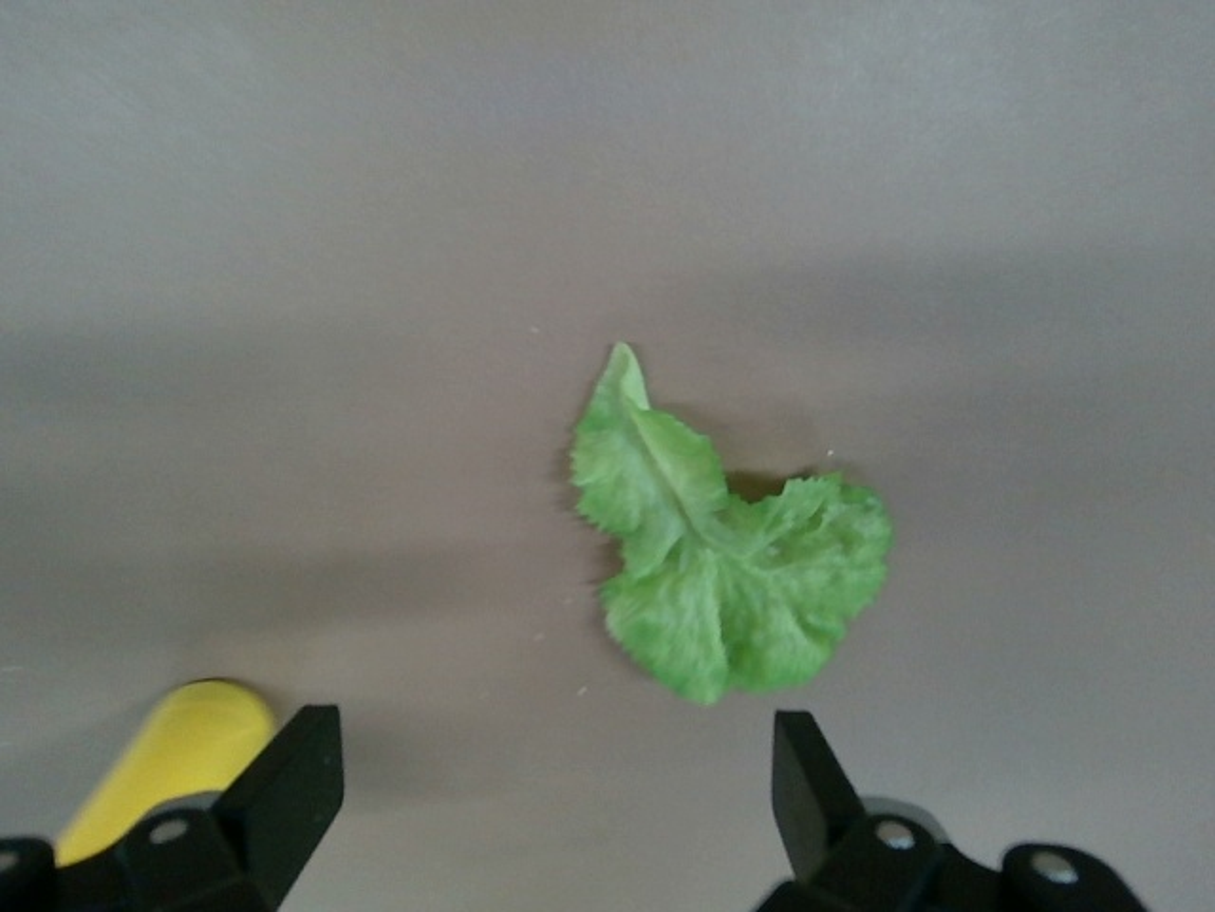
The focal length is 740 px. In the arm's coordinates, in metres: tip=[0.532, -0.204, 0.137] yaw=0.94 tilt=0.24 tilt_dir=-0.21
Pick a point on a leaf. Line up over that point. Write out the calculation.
Leaf: at (731, 559)
Going straight down, the gripper lands at: (546, 495)
Offset right in the picture: about 0.074 m
Offset up in the picture: about -0.027 m
Picture right, in the arm's axes = (cos(yaw), sin(yaw)) = (cos(0.94), sin(0.94)) = (0.590, 0.808)
Picture up, in the arm's axes = (-sin(yaw), cos(yaw)) = (-0.808, 0.590)
Move = offset right * picture right + offset up * picture up = 0.074 * (0.590, 0.808) + (-0.027) * (-0.808, 0.590) = (0.065, 0.044) m
Goal = tip + move = (0.532, -0.204) + (0.065, 0.044) = (0.597, -0.160) m
Length of the move = sqrt(0.065^2 + 0.044^2) = 0.078 m
Lined up to begin with (within 0.02 m)? 0.078 >= 0.02, so no
